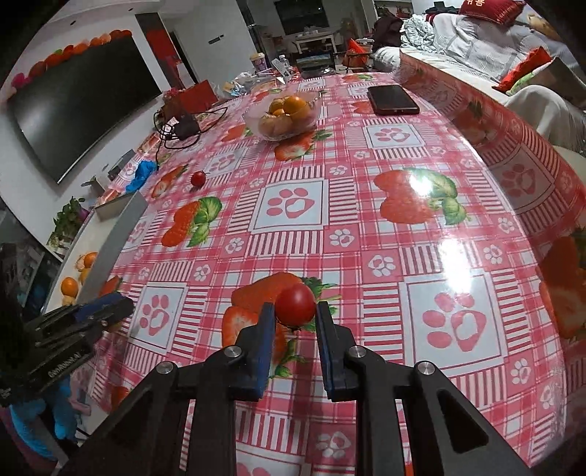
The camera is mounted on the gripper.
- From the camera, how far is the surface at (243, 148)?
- 0.331 m or so.
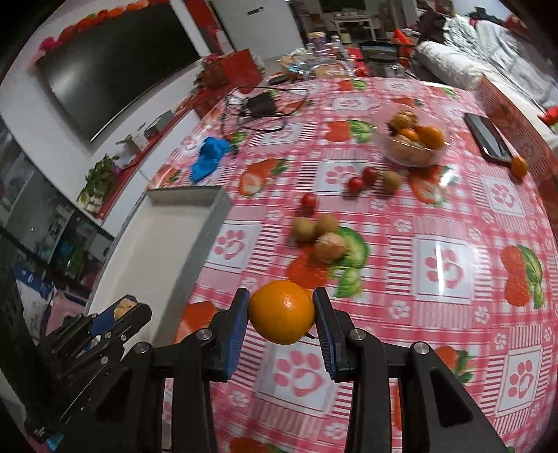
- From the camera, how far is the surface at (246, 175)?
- 0.336 m or so.
